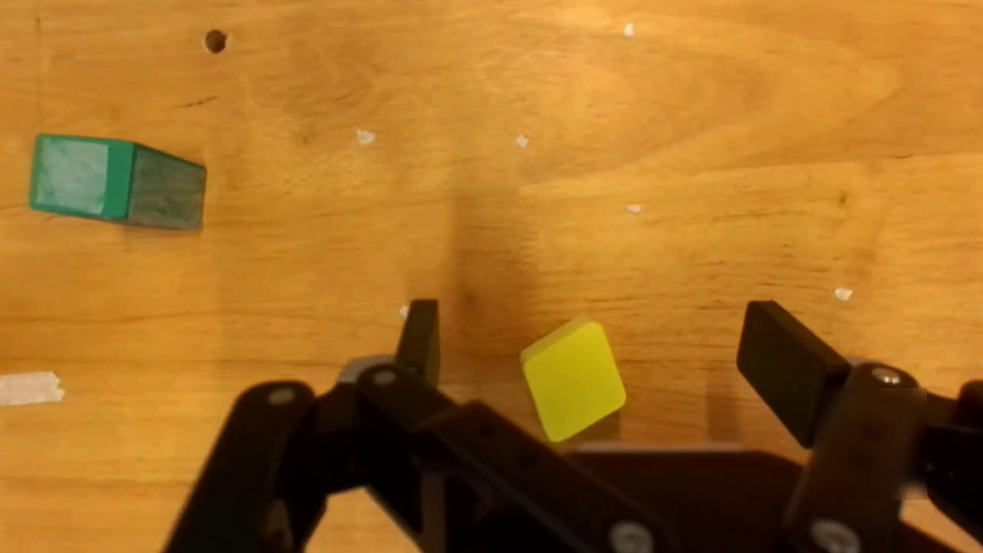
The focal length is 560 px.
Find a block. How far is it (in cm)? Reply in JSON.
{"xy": [575, 382], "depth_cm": 19.2}
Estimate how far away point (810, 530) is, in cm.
6.9
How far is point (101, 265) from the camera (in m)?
0.237
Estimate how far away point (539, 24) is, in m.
0.220
